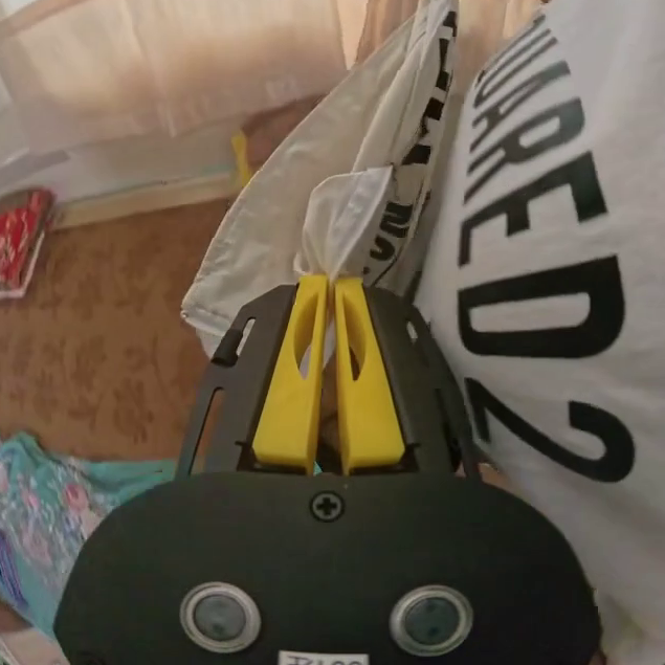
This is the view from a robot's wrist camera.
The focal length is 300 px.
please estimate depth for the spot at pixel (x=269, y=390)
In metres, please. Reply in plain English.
The distance from the camera to the spot at pixel (x=269, y=390) is 0.080m.
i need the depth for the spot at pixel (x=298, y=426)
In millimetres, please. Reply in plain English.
The estimated depth of the spot at pixel (x=298, y=426) from the camera is 73mm.
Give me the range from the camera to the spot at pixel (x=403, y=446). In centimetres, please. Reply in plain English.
The distance from the camera to the spot at pixel (x=403, y=446) is 6.9cm.
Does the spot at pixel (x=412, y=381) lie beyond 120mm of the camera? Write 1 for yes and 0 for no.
0
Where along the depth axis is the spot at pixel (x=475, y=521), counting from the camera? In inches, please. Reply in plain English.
The depth of the spot at pixel (x=475, y=521) is 1.9in.
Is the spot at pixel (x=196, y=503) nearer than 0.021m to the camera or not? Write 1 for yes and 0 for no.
0
